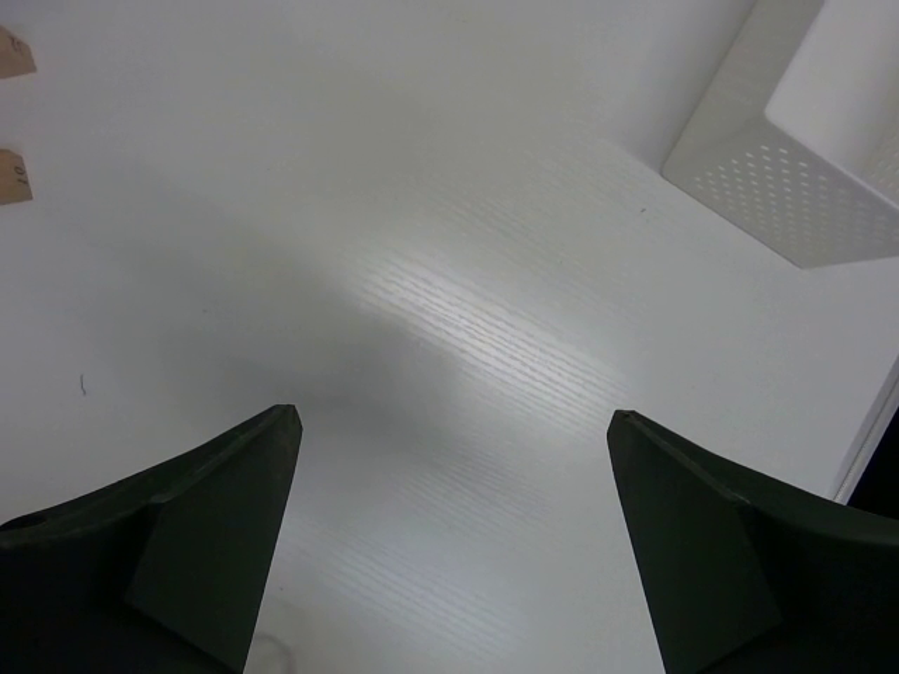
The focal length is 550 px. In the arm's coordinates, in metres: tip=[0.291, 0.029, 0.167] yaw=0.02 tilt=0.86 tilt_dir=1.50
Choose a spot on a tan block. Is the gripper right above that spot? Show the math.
Tan block: pixel (14, 179)
Spot straight below the gripper: (420, 379)
Offset right in the picture ~ -0.219 m
Offset up in the picture ~ 0.110 m
Picture right, in the arm's axes = (cos(yaw), sin(yaw)) = (cos(0.02), sin(0.02)) = (1.000, 0.020)
Picture up, in the arm's axes = (-sin(yaw), cos(yaw)) = (-0.020, 1.000)
Move = offset right * picture right + offset up * picture up = -0.219 * (1.000, 0.020) + 0.110 * (-0.020, 1.000) = (-0.221, 0.106) m
Goal = tip + move = (0.291, 0.029) + (-0.221, 0.106) = (0.070, 0.135) m
Distance to move = sqrt((-0.221)**2 + 0.106**2) = 0.245 m
Lined up (within 0.02 m)? 0.245 >= 0.02, so no
